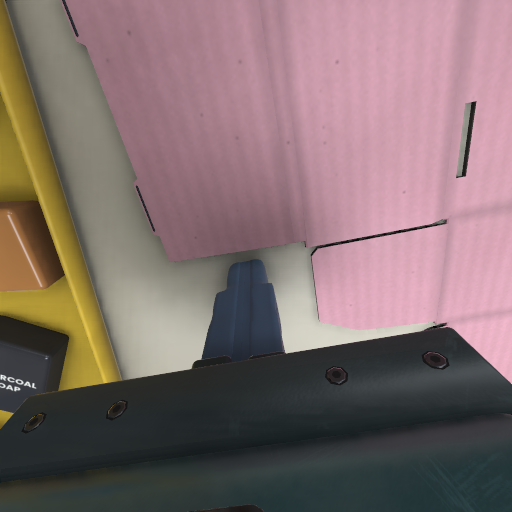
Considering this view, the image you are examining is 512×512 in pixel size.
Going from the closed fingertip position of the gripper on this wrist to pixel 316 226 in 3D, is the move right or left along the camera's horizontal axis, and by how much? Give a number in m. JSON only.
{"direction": "right", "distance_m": 0.037}

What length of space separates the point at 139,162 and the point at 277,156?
0.216 feet

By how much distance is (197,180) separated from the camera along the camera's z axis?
126 millimetres

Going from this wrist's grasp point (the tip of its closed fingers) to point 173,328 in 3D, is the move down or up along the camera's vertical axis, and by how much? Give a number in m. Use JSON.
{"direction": "down", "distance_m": 0.036}

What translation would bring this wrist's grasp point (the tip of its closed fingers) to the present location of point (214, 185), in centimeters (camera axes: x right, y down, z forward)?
(-1.7, -4.7, -2.5)

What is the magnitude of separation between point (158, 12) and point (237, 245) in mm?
102

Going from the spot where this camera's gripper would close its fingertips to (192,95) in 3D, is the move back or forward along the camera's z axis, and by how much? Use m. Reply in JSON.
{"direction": "back", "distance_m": 0.042}

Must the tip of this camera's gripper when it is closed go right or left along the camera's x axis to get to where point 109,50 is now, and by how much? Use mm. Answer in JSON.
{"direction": "left", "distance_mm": 55}

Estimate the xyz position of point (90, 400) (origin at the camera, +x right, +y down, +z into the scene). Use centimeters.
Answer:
(-4.1, 3.6, 6.3)

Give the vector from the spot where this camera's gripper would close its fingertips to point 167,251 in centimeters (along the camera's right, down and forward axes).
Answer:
(-4.5, -1.4, -1.1)

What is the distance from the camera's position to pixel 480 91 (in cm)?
11.2

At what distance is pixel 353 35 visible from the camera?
4.05 inches

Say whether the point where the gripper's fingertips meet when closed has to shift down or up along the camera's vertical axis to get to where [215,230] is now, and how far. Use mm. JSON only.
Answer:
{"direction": "up", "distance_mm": 25}

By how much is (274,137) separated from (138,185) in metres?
0.07

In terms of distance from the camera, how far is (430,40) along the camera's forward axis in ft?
0.34

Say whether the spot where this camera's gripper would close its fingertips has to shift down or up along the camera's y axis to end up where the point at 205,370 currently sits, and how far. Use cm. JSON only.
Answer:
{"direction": "down", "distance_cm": 1.7}

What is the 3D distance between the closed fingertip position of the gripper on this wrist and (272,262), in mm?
16

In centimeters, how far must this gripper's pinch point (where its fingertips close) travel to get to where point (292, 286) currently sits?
2.8

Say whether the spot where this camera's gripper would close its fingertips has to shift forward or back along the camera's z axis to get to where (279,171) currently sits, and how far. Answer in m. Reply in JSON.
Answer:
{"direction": "back", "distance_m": 0.027}

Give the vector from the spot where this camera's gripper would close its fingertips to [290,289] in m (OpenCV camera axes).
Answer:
(0.025, 0.009, 0.005)
